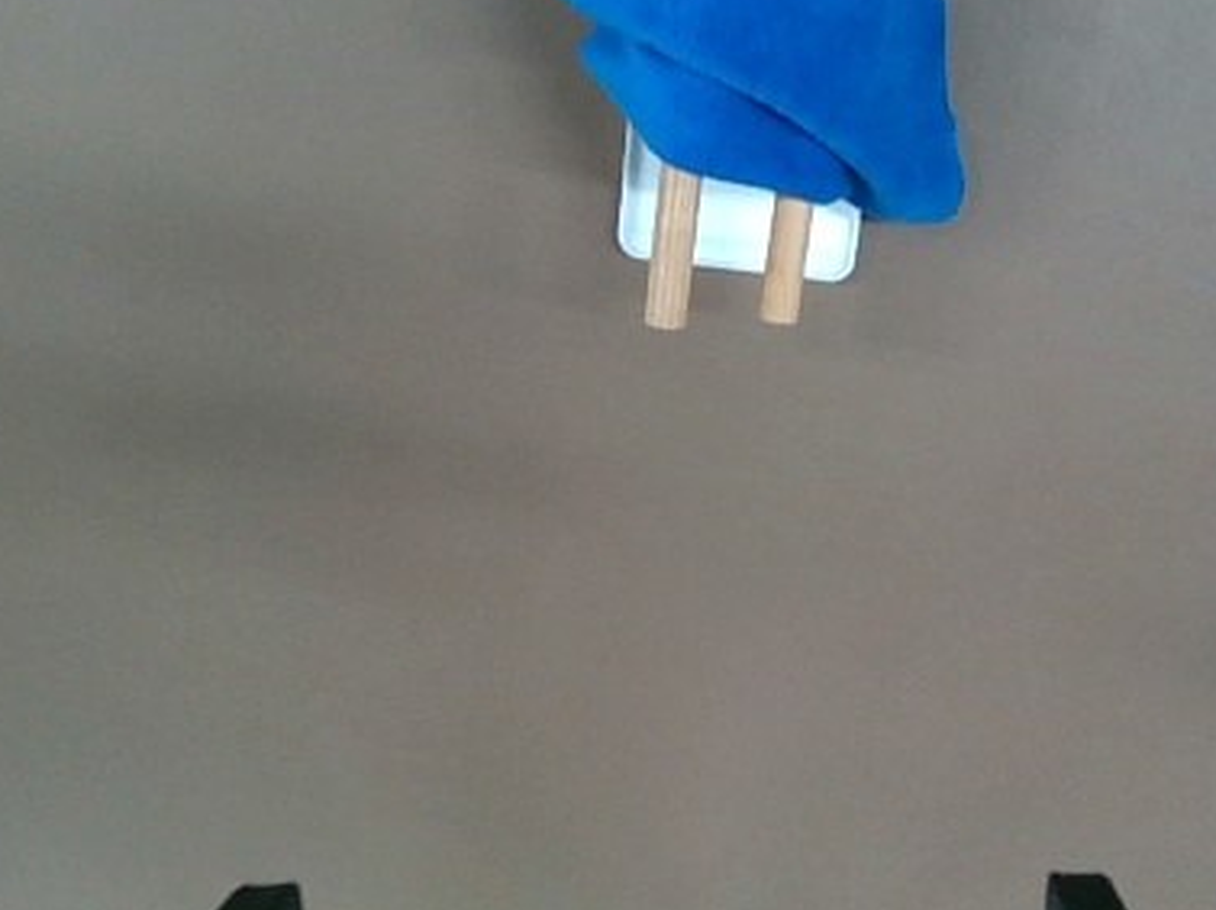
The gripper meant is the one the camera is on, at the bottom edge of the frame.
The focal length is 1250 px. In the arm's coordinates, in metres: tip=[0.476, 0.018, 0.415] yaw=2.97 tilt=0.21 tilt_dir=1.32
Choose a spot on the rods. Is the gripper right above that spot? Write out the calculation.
Rods: pixel (675, 253)
Spot straight below the gripper: (752, 288)
Error right in the picture ≈ -0.023 m
Error up in the picture ≈ 0.038 m
Picture right, in the arm's axes = (cos(yaw), sin(yaw)) = (cos(2.97), sin(2.97)) = (-0.985, 0.171)
Picture up, in the arm's axes = (-sin(yaw), cos(yaw)) = (-0.171, -0.985)
Move = error right × picture right + error up × picture up = -0.023 × (-0.985, 0.171) + 0.038 × (-0.171, -0.985) = (0.016, -0.041) m
Goal = tip + move = (0.476, 0.018) + (0.016, -0.041) = (0.492, -0.023) m
Distance to move = √(0.016² + (-0.041)²) = 0.044 m
Lined up (within 0.02 m)? 0.044 ≥ 0.02, so no
